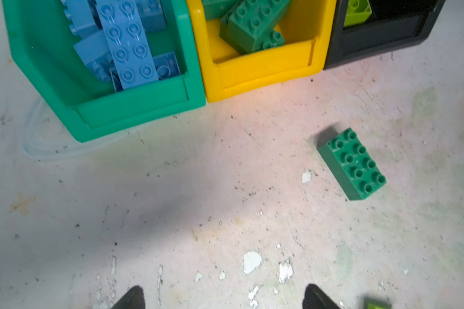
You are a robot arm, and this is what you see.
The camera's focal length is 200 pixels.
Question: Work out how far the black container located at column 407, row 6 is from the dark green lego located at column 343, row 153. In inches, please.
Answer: 6.5 in

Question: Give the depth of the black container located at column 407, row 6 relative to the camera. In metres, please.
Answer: 0.214 m

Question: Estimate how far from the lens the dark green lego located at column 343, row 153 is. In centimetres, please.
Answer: 20.3 cm

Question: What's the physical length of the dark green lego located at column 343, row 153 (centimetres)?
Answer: 6.2 cm

